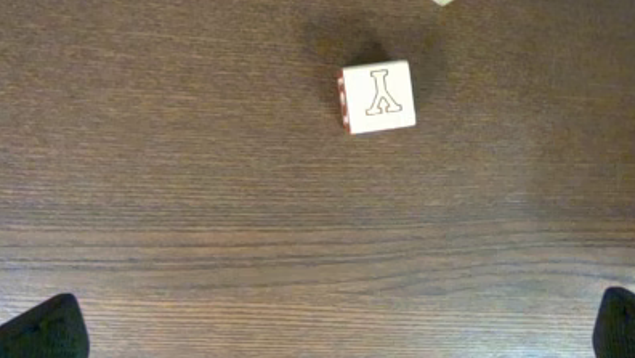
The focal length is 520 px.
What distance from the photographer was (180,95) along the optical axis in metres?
0.26

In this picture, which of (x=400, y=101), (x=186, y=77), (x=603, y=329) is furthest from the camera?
(x=186, y=77)

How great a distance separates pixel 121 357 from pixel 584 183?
258 mm

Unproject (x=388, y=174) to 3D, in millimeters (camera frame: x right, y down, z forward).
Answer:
(37, -3, 269)

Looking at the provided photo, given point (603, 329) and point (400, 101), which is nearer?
point (603, 329)

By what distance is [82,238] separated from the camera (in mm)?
266

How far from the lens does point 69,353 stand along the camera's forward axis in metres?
0.09

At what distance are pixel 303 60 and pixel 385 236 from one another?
100 millimetres

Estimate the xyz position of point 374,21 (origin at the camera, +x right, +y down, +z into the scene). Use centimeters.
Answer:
(2.9, -8.0, 26.0)

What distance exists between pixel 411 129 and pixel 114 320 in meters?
0.18

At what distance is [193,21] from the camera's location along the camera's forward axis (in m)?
0.26

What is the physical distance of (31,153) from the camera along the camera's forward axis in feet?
0.85

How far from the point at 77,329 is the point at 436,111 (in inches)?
8.22

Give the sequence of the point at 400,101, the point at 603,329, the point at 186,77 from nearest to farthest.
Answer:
the point at 603,329
the point at 400,101
the point at 186,77

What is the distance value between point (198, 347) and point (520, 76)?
0.715 feet

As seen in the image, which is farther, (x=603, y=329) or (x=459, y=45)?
(x=459, y=45)

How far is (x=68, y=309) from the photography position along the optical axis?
0.09 metres

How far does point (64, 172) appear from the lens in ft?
0.86

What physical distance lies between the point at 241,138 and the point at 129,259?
0.08m

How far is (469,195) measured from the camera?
0.27 m

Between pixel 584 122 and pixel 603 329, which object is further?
pixel 584 122

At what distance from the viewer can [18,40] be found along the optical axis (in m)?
0.25

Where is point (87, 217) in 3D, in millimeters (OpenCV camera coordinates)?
(-113, 18, 265)
